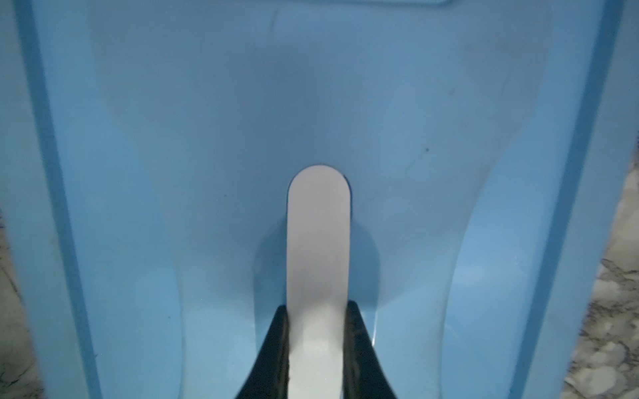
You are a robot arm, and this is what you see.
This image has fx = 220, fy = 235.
(1) How far apart are the point at 209,213 and the point at 248,244 in real space, point to point, in inches?
Solution: approximately 0.8 inches
(2) Judge whether the point at 297,368 lies more than 6 inches away from the camera. Return a boolean.
Solution: false
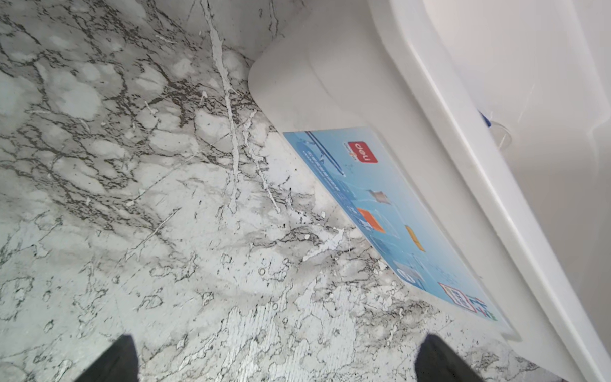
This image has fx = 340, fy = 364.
(3) How far apart are the point at 602,28 and the point at 346,307 in real space, point to point, in inches?
Solution: approximately 11.6 inches
(4) Judge whether the point at 501,204 lies more than 8.7 inches away from the camera. Return a boolean.
Solution: false
